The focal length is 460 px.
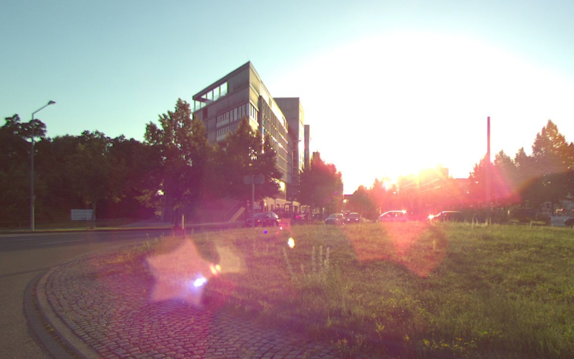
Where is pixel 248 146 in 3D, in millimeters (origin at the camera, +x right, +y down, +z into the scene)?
(-4288, -3680, 53523)

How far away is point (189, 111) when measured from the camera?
51650 mm

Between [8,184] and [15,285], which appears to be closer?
[15,285]

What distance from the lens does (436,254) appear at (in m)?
10.5

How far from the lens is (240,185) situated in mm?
51794

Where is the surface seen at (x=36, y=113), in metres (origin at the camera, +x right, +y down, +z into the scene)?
(-20.54, -5.23, 39.32)

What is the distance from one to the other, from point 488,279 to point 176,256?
7.63 meters

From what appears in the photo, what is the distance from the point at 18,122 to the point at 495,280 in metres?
79.0

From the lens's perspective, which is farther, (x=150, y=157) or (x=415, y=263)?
(x=150, y=157)

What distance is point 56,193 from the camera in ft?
237

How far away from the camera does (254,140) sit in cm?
5677

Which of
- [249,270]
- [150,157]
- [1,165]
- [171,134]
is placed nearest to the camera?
[249,270]

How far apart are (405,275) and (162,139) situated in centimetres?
4547

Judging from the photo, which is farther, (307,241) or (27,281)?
(307,241)

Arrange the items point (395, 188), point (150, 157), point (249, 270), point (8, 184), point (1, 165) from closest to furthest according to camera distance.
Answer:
point (249, 270), point (150, 157), point (8, 184), point (1, 165), point (395, 188)

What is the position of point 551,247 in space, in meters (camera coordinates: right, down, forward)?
(6.93, 1.73, 11.64)

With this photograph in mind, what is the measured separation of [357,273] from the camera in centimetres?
839

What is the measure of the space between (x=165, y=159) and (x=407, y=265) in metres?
40.4

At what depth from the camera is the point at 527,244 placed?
486 inches

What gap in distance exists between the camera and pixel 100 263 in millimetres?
12263

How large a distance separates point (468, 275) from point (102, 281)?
266 inches

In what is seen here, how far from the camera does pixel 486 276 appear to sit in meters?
7.44

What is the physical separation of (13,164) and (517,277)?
68289 millimetres
